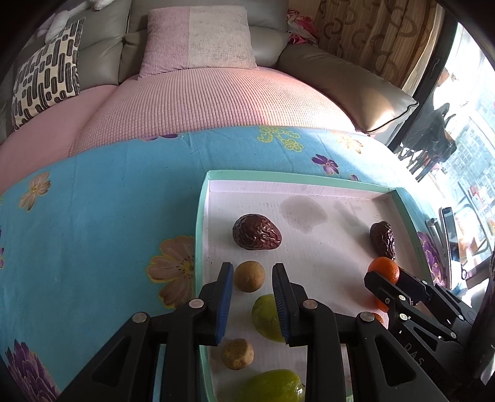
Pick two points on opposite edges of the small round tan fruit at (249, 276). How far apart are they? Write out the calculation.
Physical size ≈ 2.6 cm
Edge pixels: (249, 260), (249, 292)
Apparent size = 292 − 260 = 32 px
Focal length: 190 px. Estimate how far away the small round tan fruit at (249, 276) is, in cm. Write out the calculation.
Distance = focal length × physical size / apparent size = 190 × 2.6 / 32 = 15.4 cm
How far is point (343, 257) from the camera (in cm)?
19.3
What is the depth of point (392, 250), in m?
0.187
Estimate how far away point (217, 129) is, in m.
0.282
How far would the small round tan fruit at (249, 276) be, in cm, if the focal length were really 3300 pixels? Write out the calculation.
Distance = focal length × physical size / apparent size = 3300 × 2.6 / 32 = 268.1 cm
